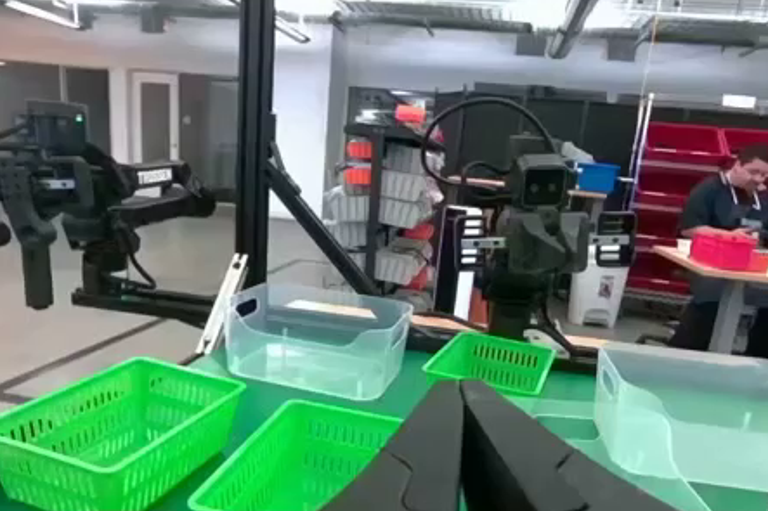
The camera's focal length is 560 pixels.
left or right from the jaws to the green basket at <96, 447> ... left
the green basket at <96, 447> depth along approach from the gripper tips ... 0.272 metres
